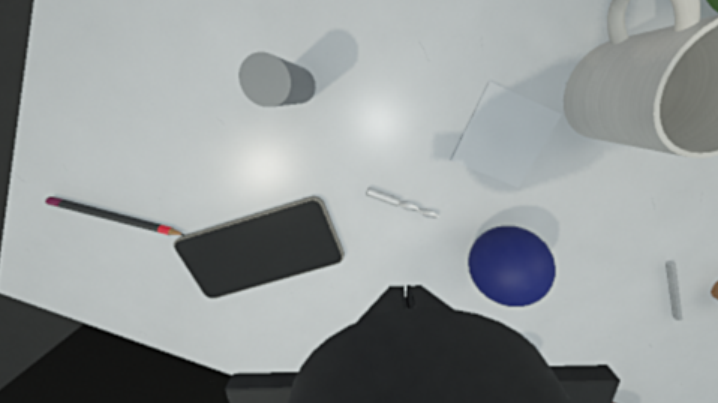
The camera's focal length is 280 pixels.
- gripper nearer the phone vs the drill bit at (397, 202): the drill bit
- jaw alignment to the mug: right by 21.8 cm, then up by 8.8 cm
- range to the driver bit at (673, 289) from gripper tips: 34.9 cm
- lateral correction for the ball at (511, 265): right
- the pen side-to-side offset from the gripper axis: left by 25.6 cm
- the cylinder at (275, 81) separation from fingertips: 13.4 cm
